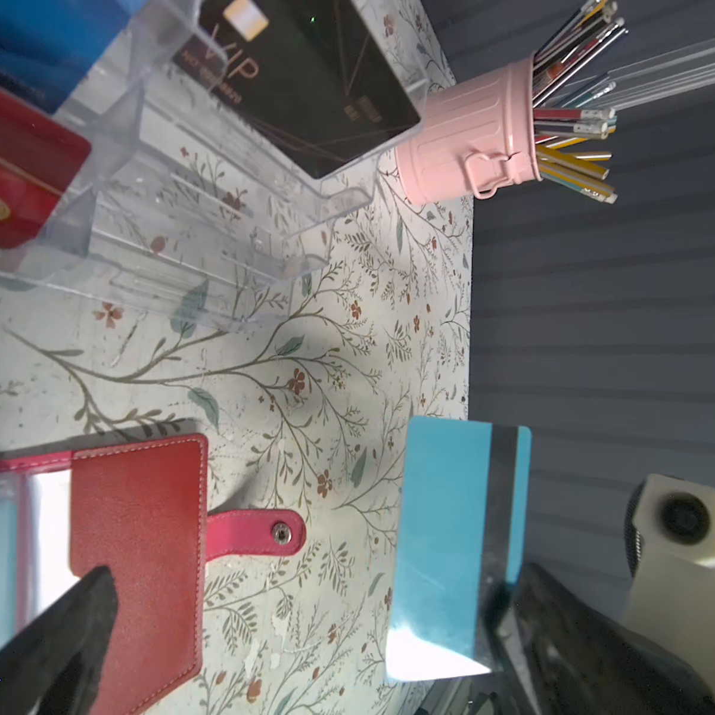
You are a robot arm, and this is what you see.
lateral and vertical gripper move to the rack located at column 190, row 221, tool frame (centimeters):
6 left, then 6 up
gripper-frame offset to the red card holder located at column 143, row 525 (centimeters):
7 left, then 4 down, then 6 forward
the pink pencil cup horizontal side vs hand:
right
